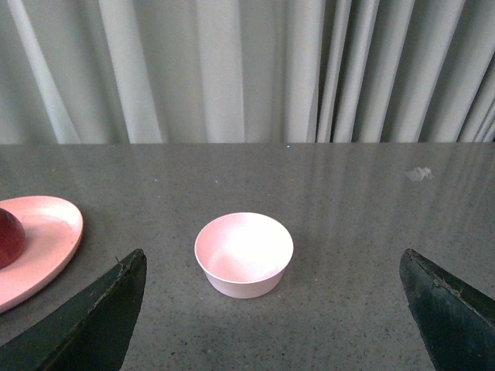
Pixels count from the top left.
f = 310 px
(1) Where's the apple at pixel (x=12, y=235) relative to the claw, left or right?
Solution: Left
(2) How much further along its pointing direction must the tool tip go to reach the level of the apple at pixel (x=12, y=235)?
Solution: Around 24.2 centimetres
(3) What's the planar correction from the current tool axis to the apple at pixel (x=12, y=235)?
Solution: 32.0 centimetres to the left, 18.6 centimetres down
